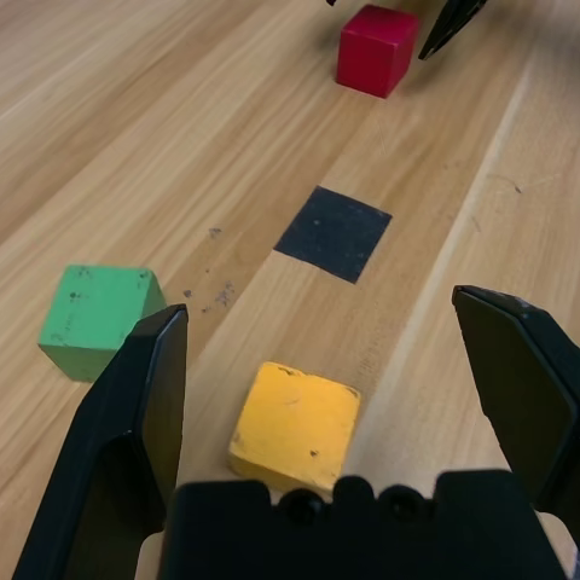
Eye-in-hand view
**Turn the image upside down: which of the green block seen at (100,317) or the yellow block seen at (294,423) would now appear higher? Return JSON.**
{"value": "the yellow block"}

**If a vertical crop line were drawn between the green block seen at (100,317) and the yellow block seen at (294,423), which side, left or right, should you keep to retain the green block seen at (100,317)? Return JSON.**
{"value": "left"}

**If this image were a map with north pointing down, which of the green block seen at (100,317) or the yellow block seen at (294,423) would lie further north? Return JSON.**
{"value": "the yellow block"}

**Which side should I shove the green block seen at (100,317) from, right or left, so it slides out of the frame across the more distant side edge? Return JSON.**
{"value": "left"}

